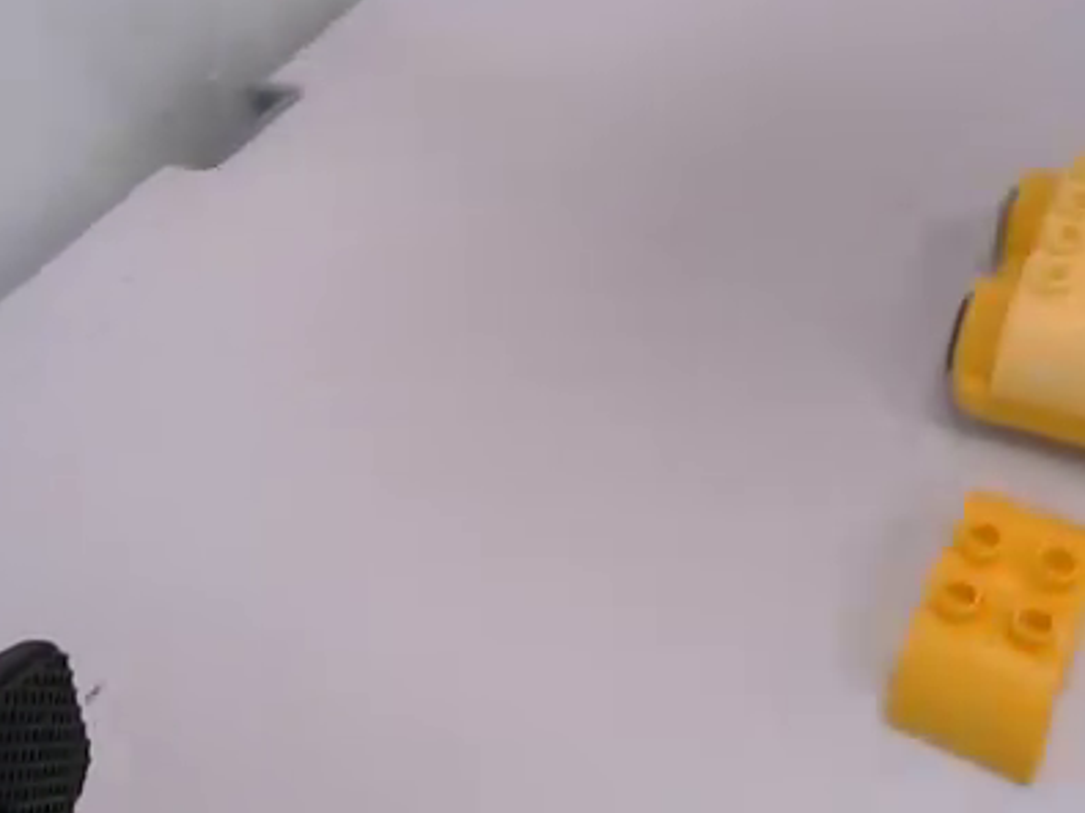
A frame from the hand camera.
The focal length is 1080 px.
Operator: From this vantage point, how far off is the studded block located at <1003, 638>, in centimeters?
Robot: 22.4
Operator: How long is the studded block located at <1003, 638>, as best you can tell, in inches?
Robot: 2.2
